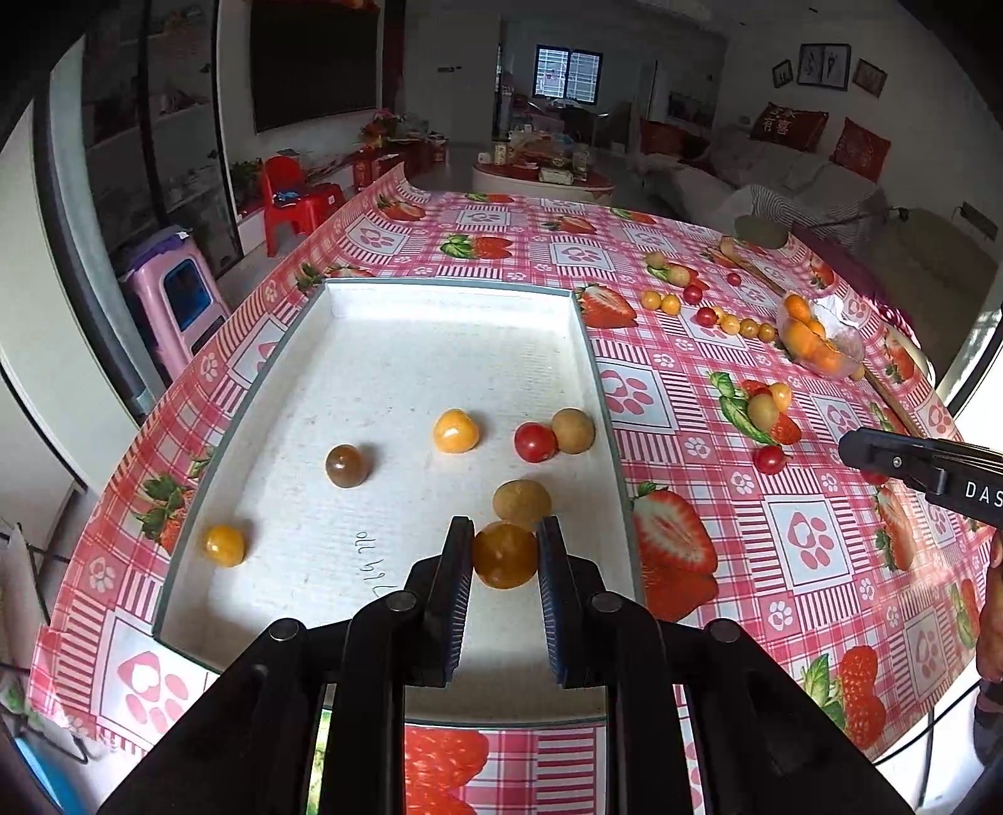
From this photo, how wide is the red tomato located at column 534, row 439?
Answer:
To fit around the red tomato located at column 534, row 439, the fingers should spread 1 inch.
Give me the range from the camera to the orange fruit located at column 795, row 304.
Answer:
Measured from the camera, the orange fruit located at column 795, row 304 is 13 inches away.
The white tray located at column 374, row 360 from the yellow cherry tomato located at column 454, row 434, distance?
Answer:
The distance of the white tray located at column 374, row 360 from the yellow cherry tomato located at column 454, row 434 is about 4 inches.
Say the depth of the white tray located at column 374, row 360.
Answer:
The white tray located at column 374, row 360 lies at roughly 10 inches from the camera.
